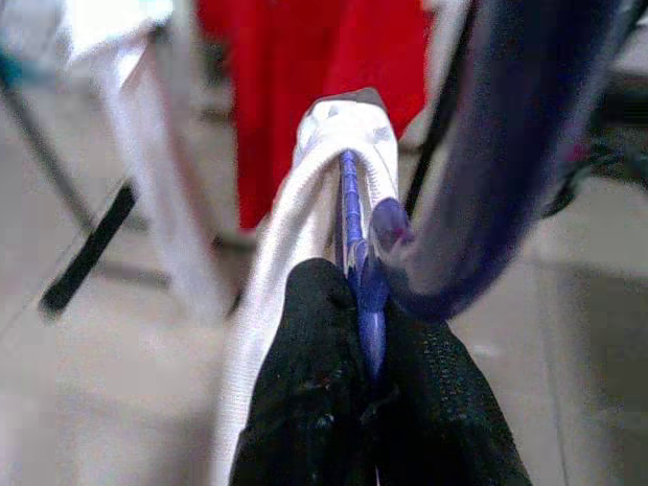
Question: How far does the spot at pixel (113, 87) lie from the point of view of this shot? Give it in cm. A rough figure will do. Digits only.
Answer: 42

Question: Camera-to-spot at pixel (539, 200) range? Give it in cm. A rough figure will do. Digits only.
Answer: 5

Question: Identify the one closer to the camera: the spot at pixel (117, 225) or the spot at pixel (398, 365).
Answer: spot at pixel (398, 365)

Question: Looking at this photo, what's the depth of the spot at pixel (503, 452)? Give it in cm. A rough figure will do. Digits only.
Answer: 5

Question: Depth reading at the spot at pixel (415, 351)? Give it in cm. A rough figure will do. Digits only.
Answer: 6

Question: Tell me the distance between the spot at pixel (117, 225) and the spot at pixel (398, 365). Give it in cm. A rough figure will do. Digits only.
Answer: 104

Question: Under 50 centimeters from the camera, the spot at pixel (212, 298)? (Y/N)
Answer: N

